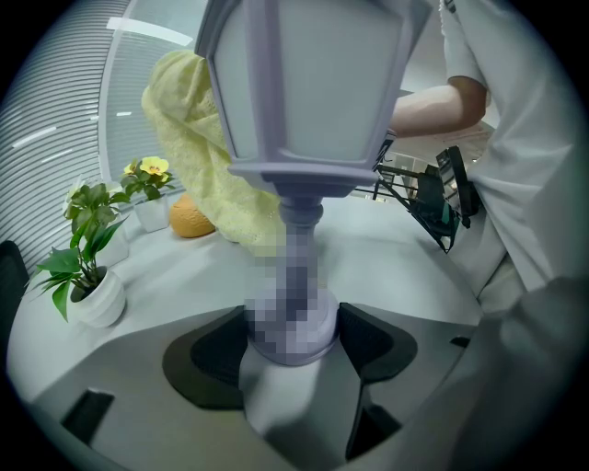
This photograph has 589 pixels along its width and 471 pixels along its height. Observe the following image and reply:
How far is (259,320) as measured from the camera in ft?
0.291

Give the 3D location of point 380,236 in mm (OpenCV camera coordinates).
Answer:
(163, 1, 240)

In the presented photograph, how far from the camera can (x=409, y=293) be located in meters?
0.123

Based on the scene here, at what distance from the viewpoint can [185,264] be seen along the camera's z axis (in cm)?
15.4

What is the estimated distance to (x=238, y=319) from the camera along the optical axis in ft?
0.231

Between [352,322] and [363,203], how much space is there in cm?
46.9

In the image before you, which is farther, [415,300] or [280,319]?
[415,300]

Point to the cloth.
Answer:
(202, 153)

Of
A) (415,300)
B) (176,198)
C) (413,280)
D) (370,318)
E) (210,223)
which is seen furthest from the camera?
(176,198)

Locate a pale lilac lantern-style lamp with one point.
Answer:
(304, 100)

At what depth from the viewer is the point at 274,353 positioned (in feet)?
0.233

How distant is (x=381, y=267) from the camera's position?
0.540 feet

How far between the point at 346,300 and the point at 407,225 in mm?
307

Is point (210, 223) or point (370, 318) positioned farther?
point (210, 223)

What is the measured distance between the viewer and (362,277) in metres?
0.150

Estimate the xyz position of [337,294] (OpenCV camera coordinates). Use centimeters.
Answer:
(4.2, 5.9, 12.9)

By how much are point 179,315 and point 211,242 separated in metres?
0.130

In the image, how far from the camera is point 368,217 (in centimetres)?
33.3
